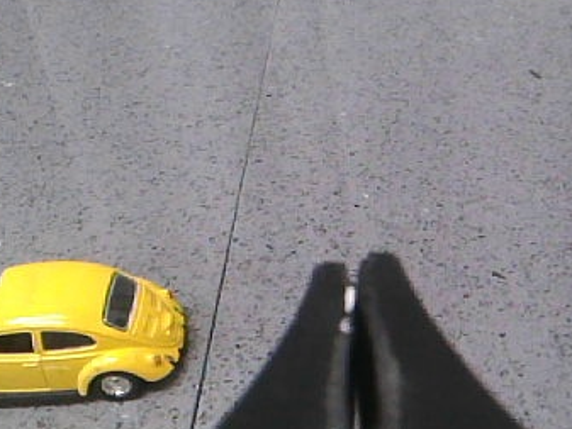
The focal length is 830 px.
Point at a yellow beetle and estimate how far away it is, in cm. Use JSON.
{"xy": [80, 326], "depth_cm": 30.9}
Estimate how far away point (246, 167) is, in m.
0.440
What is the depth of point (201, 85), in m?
0.508
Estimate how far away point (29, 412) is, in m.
0.319
